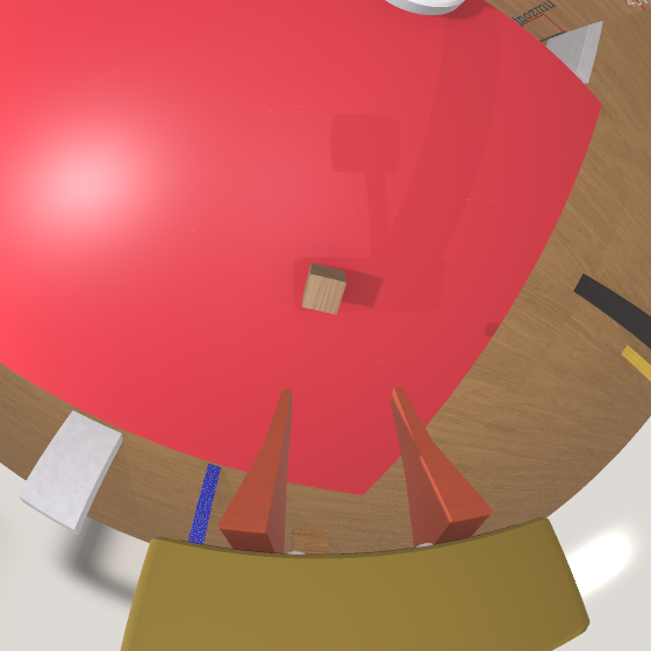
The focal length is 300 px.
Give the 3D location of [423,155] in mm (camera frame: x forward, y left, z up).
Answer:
(209, -79, 137)

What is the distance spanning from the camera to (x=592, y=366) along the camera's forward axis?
5.133 feet

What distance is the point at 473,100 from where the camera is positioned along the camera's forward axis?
183 millimetres

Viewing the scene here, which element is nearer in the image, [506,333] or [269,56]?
[269,56]

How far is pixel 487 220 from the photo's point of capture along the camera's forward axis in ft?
0.771

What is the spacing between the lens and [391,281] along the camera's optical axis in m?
0.263

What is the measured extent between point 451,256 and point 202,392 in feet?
0.967

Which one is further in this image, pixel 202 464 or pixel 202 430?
pixel 202 464

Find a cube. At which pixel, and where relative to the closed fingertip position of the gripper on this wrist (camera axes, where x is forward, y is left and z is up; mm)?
(323, 288), offset (88, 10, 63)

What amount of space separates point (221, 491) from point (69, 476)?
1.161 metres

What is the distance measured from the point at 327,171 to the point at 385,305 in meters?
0.128

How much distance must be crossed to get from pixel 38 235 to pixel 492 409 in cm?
209.0

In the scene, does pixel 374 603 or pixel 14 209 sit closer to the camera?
pixel 374 603

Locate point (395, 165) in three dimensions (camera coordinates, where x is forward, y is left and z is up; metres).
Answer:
(0.214, -0.056, 0.127)

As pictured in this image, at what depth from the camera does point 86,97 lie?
16.0 centimetres

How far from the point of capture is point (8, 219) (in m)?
0.201

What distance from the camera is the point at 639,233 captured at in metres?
1.090

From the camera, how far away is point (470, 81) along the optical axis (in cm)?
17.5
